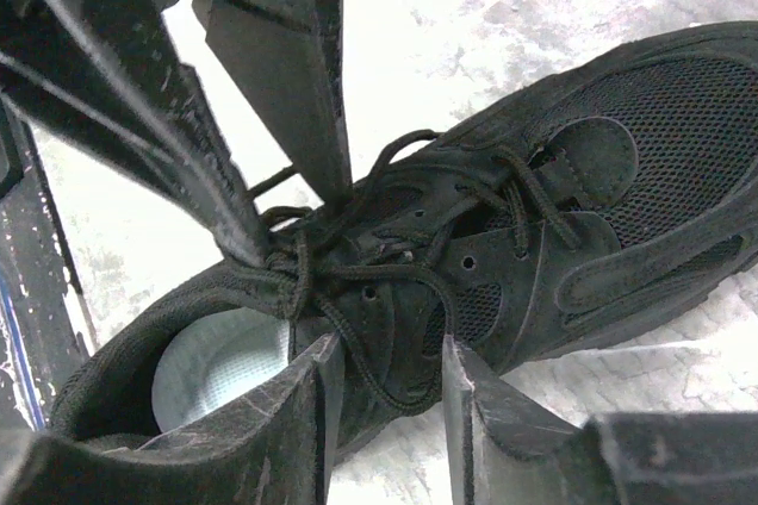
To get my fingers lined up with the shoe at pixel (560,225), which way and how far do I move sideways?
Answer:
Right 0.047 m.
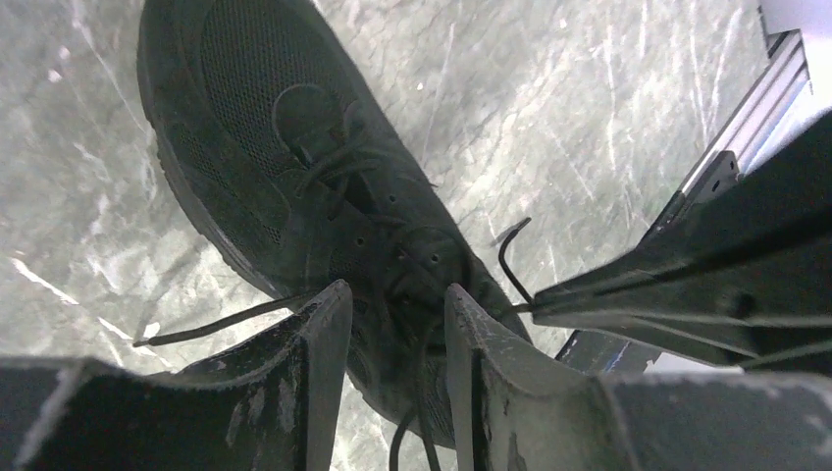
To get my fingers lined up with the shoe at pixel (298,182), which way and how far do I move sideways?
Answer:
Left 0.040 m.
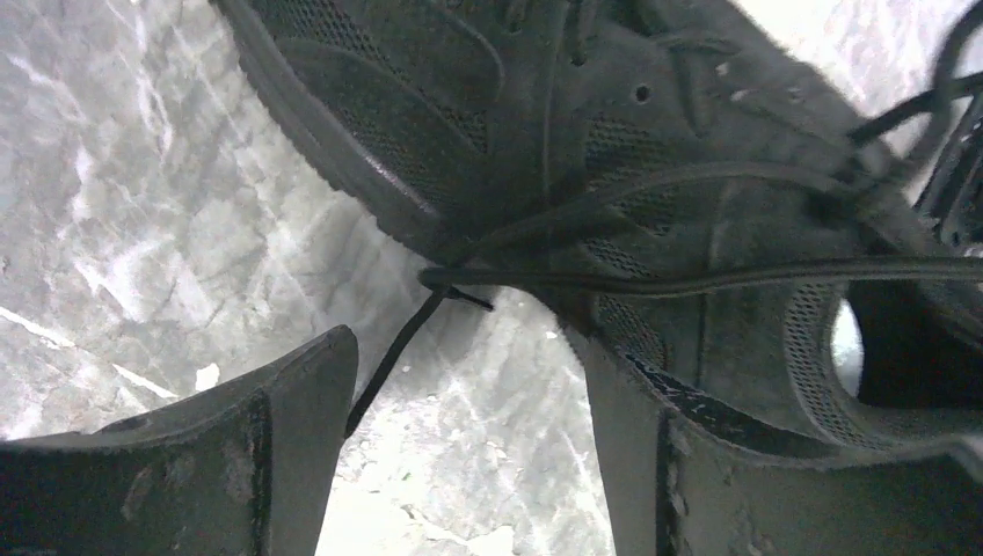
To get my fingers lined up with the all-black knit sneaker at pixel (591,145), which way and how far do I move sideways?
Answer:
Right 0.027 m.
